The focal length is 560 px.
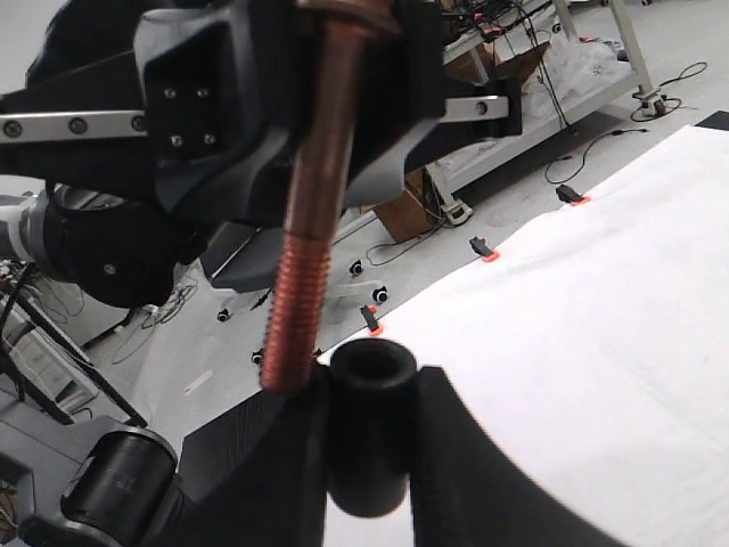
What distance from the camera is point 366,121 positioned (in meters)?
0.115

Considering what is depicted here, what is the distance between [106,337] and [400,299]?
97.33 inches

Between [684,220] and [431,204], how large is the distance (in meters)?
2.051

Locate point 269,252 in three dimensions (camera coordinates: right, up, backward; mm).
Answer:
(-403, -11, -2244)

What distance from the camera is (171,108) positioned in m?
0.145

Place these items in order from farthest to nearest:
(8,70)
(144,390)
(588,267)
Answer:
(8,70)
(144,390)
(588,267)

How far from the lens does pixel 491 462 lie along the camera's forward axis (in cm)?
8.4

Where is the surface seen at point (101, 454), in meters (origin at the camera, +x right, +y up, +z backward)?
(-0.209, -0.159, -0.440)

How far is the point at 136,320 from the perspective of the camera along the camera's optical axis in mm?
3854

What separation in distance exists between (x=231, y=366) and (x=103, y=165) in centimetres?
250.8

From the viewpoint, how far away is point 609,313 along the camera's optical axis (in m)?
0.510

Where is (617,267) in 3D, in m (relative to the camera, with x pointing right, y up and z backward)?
(0.245, -0.017, -0.556)

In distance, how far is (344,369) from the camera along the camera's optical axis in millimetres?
108

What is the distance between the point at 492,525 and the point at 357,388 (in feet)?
0.131

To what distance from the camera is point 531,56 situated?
2.715 metres

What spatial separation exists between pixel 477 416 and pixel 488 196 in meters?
2.228

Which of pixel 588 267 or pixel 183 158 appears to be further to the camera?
pixel 588 267

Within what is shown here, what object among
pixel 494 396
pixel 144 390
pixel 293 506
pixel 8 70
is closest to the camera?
pixel 293 506

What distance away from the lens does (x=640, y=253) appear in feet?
1.824

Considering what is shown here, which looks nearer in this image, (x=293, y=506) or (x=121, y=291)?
(x=293, y=506)

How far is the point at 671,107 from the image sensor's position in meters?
2.408

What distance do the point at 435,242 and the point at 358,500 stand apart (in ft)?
7.986

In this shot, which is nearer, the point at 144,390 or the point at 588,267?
the point at 588,267
